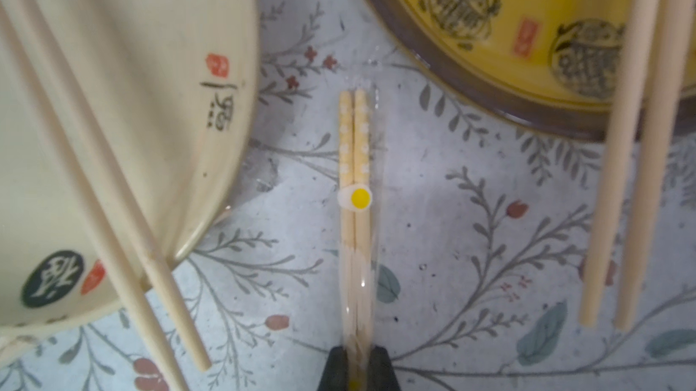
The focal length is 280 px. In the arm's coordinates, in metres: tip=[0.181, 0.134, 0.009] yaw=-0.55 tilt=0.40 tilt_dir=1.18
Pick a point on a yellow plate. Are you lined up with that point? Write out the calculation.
Yellow plate: pixel (512, 25)
Going straight down, the gripper lands at: (361, 360)
Offset right in the image ≈ 0.043 m
Offset up in the image ≈ 0.099 m
Image right, in the arm's axes = (cos(yaw), sin(yaw)) = (cos(-0.55), sin(-0.55)) = (0.853, -0.523)
Image up, in the arm's axes = (-sin(yaw), cos(yaw)) = (0.523, 0.853)
Move = offset right × image right + offset up × image up = 0.043 × (0.853, -0.523) + 0.099 × (0.523, 0.853) = (0.088, 0.062) m
Target = tip + move = (0.181, 0.134) + (0.088, 0.062) = (0.269, 0.196) m
Length of the move = √(0.088² + 0.062²) = 0.108 m
Lined up (within 0.02 m)? 0.108 ≥ 0.02, so no
